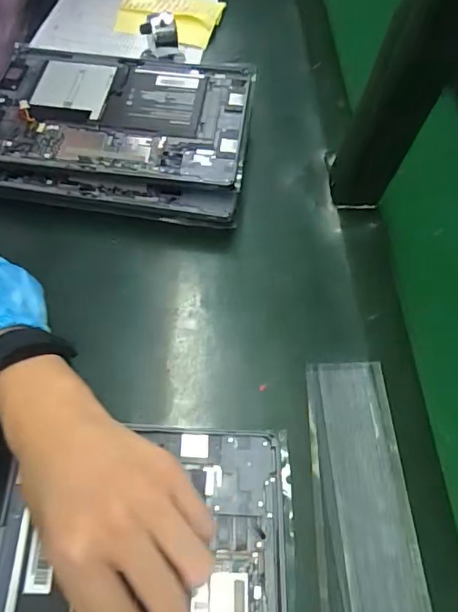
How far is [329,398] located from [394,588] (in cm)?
13.4

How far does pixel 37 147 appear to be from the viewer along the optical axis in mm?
463

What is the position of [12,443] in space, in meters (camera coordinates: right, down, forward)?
(-0.122, 0.078, 0.268)

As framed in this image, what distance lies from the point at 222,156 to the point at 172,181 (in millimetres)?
53

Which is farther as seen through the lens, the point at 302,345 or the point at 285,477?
the point at 302,345

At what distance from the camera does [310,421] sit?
0.387m

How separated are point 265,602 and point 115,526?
11.4 cm

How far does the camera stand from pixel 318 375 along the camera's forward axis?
0.405 m

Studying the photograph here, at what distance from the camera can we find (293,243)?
18.67 inches

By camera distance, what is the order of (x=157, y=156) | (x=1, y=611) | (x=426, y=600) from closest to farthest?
1. (x=1, y=611)
2. (x=426, y=600)
3. (x=157, y=156)

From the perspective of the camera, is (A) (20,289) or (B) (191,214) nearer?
(A) (20,289)

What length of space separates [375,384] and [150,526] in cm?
24.3

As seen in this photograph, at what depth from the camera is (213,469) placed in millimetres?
306

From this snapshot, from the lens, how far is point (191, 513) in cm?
23.4

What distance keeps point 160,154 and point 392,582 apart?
390mm

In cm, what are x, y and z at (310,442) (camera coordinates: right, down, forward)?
(6.1, 10.4, 38.0)

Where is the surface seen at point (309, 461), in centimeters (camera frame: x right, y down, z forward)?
(6.0, 11.7, 37.3)

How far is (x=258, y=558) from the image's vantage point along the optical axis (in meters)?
0.282

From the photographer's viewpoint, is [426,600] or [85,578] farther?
[426,600]

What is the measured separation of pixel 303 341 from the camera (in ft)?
1.376

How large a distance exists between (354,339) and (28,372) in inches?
10.39

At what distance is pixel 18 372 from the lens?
29.1 centimetres

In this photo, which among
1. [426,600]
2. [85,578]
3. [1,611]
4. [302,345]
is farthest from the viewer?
[302,345]
